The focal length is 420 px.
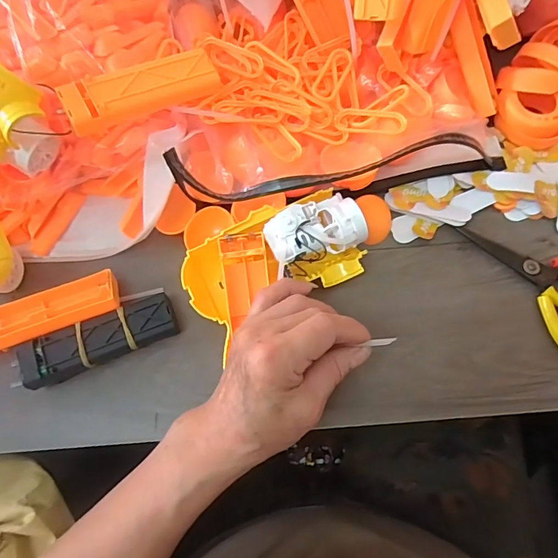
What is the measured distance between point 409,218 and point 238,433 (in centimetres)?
21.9

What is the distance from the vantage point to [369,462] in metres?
0.44

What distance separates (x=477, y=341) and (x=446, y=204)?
0.11 m

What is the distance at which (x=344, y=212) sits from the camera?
301 mm

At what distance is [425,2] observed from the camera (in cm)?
29.9

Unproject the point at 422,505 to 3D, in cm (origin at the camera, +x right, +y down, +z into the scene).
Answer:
(13.2, 20.8, 38.8)

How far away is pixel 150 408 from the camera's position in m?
0.31

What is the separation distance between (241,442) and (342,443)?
12.23 inches

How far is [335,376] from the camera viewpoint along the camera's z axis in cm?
25.0

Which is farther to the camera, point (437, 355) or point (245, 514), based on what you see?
point (245, 514)

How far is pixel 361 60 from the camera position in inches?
14.07

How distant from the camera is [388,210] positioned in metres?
0.35

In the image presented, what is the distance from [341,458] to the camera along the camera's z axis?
0.49 m

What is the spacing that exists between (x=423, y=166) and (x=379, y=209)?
5.5cm

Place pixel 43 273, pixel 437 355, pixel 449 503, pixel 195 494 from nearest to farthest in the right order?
pixel 195 494, pixel 437 355, pixel 43 273, pixel 449 503

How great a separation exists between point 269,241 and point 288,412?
0.424 ft

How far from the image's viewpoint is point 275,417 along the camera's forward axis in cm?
22.6

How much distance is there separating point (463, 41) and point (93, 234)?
33.4 cm

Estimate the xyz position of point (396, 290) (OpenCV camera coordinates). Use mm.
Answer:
(92, 9, 328)

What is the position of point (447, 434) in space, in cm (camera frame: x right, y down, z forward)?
(17.2, 15.8, 43.0)

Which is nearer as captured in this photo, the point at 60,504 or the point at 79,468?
the point at 60,504

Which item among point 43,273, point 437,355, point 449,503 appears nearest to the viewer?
point 437,355

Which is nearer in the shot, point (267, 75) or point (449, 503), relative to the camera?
point (267, 75)
